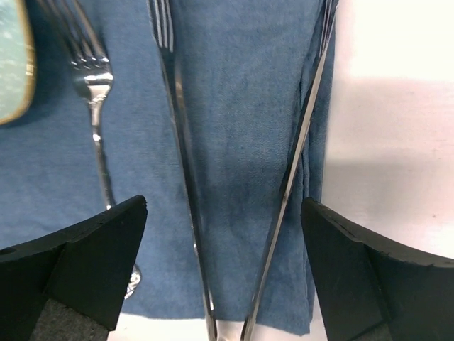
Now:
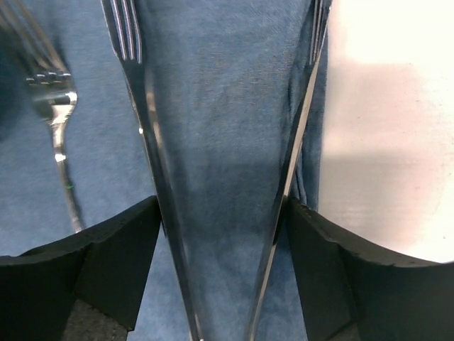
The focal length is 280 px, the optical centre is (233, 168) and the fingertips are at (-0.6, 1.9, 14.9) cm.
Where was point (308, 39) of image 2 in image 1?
[318, 35]
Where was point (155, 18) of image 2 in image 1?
[185, 13]
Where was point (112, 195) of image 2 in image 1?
[140, 167]
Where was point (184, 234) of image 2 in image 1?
[202, 205]
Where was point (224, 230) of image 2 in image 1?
[238, 202]
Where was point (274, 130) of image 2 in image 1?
[287, 111]
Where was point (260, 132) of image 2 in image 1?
[274, 114]
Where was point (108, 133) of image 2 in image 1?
[140, 112]
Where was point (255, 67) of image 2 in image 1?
[272, 57]
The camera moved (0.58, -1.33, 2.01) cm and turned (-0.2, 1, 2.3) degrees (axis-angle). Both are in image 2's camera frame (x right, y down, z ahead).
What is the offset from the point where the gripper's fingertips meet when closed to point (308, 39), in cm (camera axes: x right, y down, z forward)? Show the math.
In image 1: (318, 35)
Lens distortion: small
Corrected for the turn = (318, 35) rotated by (0.2, -1, -2.3) degrees = (307, 31)
Disparity in y = 31 − 39 = -8 px, too small to triangulate
Depth by eye ≈ 13.0 cm
Right of the camera = (x − centre x) × depth / focal length = (308 − 233) × 13.0 / 280 = 3.5 cm
Down from the camera = (y − centre y) × depth / focal length = (39 − 168) × 13.0 / 280 = -6.0 cm
Offset = (right, down, depth) − fingertips = (3.5, -6.0, 13.0) − (-0.6, 1.9, 14.9) = (4.1, -7.9, -1.9) cm
Between the fingers? no
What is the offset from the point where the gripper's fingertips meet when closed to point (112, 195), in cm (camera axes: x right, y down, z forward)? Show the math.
In image 1: (140, 167)
Lens distortion: small
Corrected for the turn = (140, 167) rotated by (0.2, -1, -2.3) degrees = (135, 170)
Disparity in y = 170 − 195 = -25 px
Pixels from centre = 170 − 168 = 2 px
Depth = (focal length × move down − pixels from centre × move ahead) / disparity = (280 × (-1.33) − 2 × 2.01) / (-25) = (-372.4 − 4.02) / (-25) = -376.42 / (-25) = 15.1 cm
Right of the camera = (x − centre x) × depth / focal length = (112 − 233) × 15.1 / 280 = -6.5 cm
Down from the camera = (y − centre y) × depth / focal length = (195 − 168) × 15.1 / 280 = 1.5 cm
Offset = (right, down, depth) − fingertips = (-6.5, 1.5, 15.1) − (-0.6, 1.9, 14.9) = (-5.9, -0.4, 0.2) cm
Between the fingers? no
